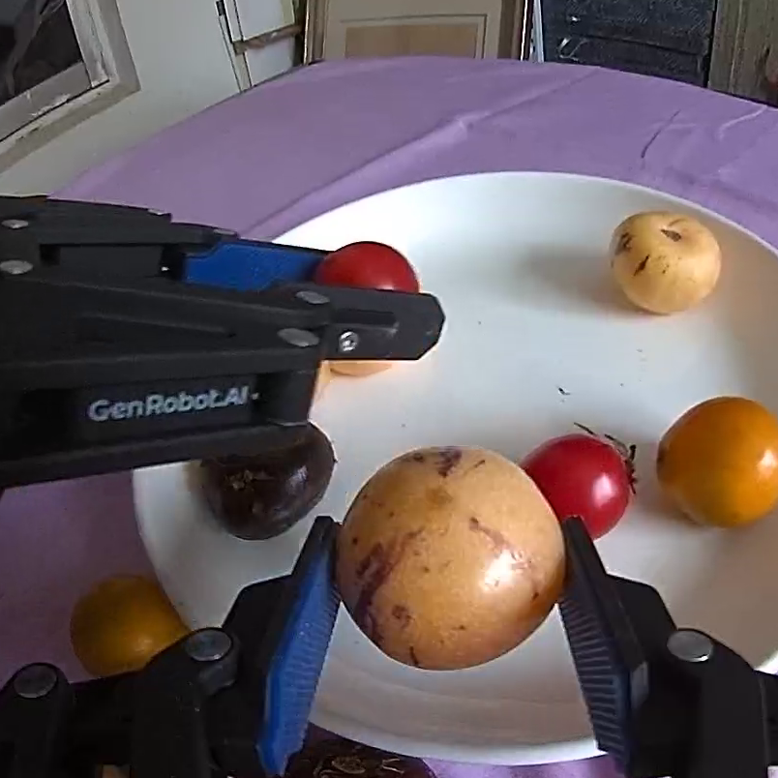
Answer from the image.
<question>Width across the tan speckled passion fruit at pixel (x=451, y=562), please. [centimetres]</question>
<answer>about 4.1 cm</answer>
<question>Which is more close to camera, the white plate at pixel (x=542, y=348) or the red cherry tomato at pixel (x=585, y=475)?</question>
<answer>the red cherry tomato</answer>
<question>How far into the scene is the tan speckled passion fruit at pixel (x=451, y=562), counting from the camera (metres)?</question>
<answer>about 0.097 m</answer>
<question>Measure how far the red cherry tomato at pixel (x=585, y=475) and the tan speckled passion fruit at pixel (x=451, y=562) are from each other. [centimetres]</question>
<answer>about 6.9 cm</answer>
